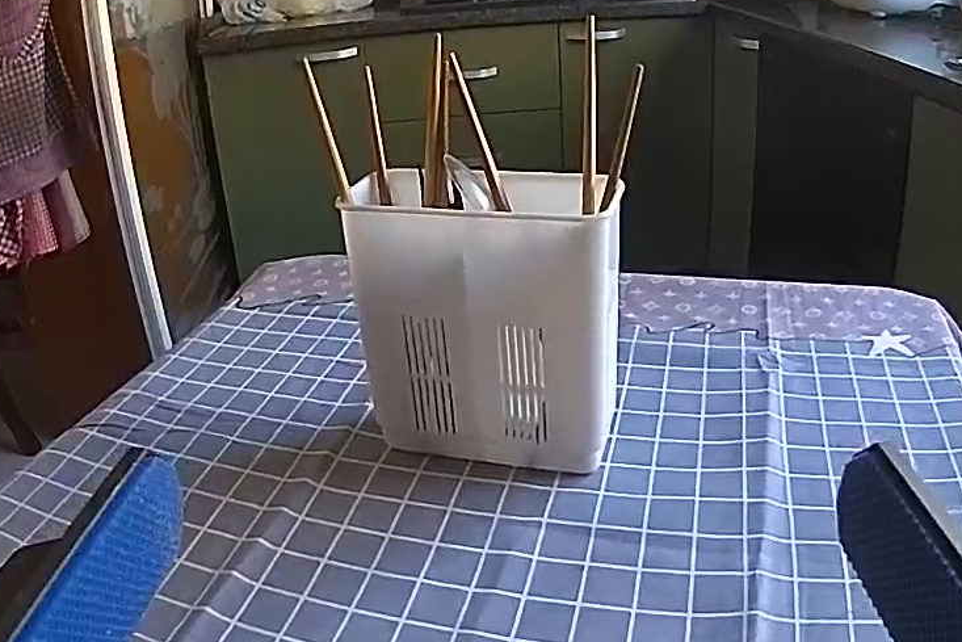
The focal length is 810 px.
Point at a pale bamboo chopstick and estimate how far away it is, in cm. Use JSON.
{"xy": [494, 180], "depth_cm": 43.4}
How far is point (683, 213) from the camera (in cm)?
212.5
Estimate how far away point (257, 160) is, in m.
1.95
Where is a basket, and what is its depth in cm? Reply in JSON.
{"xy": [487, 315], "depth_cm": 41.1}
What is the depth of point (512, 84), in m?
1.95
